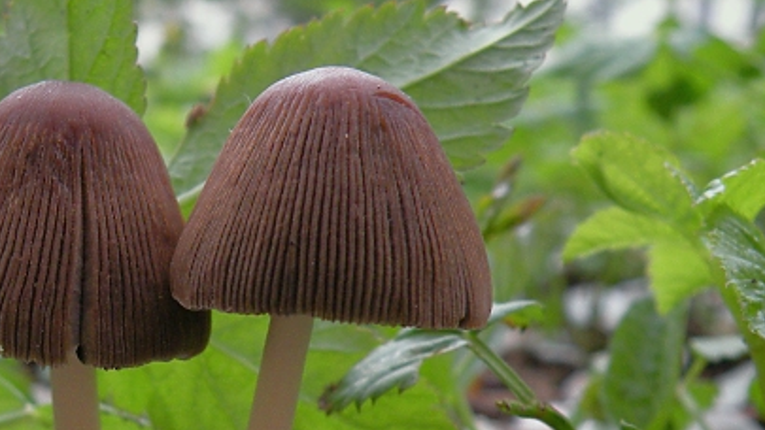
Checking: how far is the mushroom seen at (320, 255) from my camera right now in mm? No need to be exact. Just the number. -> 154
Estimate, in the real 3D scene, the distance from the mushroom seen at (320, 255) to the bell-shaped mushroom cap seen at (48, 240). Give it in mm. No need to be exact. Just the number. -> 26
